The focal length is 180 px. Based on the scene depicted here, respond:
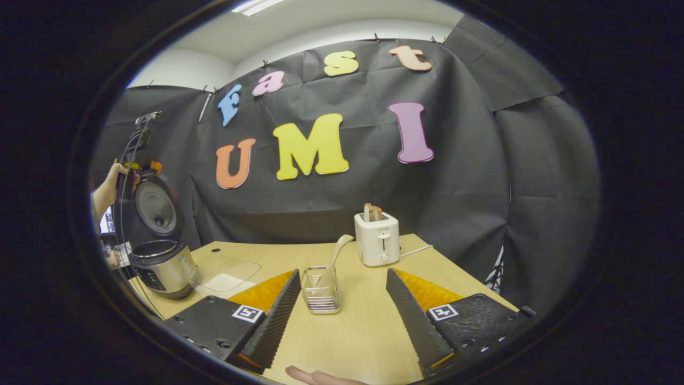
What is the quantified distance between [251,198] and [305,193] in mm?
320

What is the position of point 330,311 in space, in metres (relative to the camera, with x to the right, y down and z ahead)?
(-0.019, 0.246, 0.311)

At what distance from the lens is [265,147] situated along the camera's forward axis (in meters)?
0.809

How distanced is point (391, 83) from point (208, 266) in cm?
125.9

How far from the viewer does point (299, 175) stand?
785 millimetres

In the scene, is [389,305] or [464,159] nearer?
[389,305]

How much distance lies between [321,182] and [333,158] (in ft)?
0.429

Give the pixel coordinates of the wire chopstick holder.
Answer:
(320, 291)

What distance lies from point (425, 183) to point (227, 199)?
1.038 metres

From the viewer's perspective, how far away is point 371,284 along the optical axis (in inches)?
17.02

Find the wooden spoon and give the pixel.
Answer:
[334,256]

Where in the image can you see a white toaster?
[378, 238]

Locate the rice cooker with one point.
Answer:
(160, 264)

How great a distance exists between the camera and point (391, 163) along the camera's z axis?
69.0 centimetres

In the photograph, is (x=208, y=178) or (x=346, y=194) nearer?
(x=346, y=194)

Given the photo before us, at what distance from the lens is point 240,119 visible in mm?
830

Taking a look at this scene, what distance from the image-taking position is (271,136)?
796 mm

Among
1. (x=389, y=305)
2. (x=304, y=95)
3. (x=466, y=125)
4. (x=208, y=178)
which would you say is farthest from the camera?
(x=208, y=178)

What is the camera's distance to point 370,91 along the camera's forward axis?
0.652 m

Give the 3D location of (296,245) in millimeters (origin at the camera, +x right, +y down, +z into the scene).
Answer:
(-207, 201, 819)

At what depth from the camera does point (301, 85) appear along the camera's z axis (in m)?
0.725
